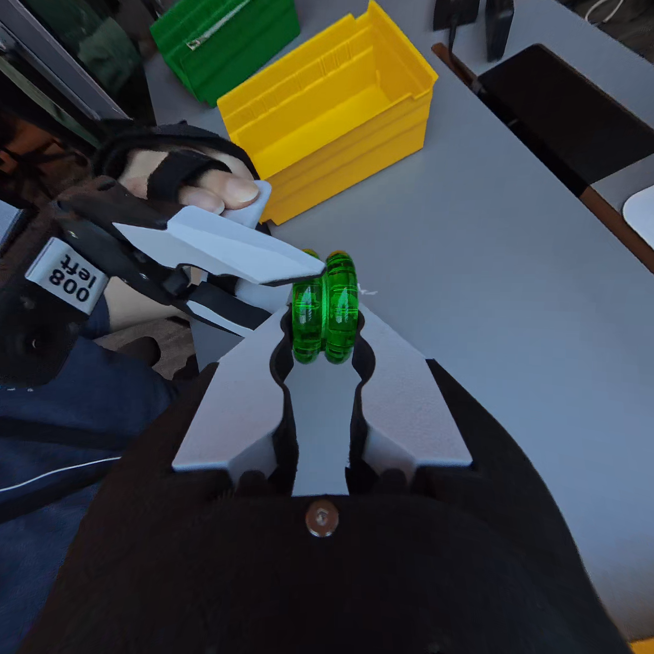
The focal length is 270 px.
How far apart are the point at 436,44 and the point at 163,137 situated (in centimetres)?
59.0

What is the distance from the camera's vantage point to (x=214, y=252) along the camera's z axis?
109 mm

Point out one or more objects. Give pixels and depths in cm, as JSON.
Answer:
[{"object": "green bin", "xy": [226, 42], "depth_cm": 56.1}, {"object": "green translucent yoyo", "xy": [339, 311], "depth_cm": 10.8}, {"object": "grey table", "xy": [495, 318], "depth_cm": 33.5}, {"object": "yellow bin", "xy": [329, 117], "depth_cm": 51.2}]

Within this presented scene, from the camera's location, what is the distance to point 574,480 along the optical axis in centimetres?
27.2

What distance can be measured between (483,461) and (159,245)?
0.14 meters

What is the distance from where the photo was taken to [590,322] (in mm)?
306

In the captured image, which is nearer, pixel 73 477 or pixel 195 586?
pixel 195 586

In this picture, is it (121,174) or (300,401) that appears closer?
(121,174)

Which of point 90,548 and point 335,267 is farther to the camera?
point 335,267

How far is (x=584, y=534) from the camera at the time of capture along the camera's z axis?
0.849ft

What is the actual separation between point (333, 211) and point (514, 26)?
16.52 inches

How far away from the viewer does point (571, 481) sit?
0.27 meters

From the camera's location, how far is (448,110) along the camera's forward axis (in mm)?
440

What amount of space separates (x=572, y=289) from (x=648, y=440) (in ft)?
0.54

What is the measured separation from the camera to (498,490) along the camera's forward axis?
2.27 inches

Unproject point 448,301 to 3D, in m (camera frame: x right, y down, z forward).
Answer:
(0.158, -0.033, 0.357)

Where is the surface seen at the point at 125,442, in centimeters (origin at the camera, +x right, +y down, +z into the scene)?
(-23.8, 13.6, 32.4)

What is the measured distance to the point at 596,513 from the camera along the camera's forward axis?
0.26m
